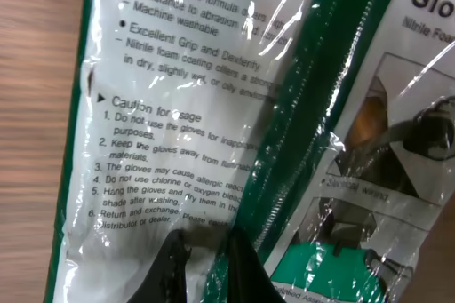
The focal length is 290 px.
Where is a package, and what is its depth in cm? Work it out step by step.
Position in the image: (187, 44)
Endpoints: (68, 128), (256, 153)
Span in pixels = √((256 - 68)² + (153 - 128)²) = 190 px
Real span ≈ 5.8 cm
Distance from the camera = focal length × real span / span in pixels = 290 × 5.8 / 190 = 8.9 cm
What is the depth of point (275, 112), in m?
0.093
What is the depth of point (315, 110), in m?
0.094
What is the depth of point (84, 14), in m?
0.076
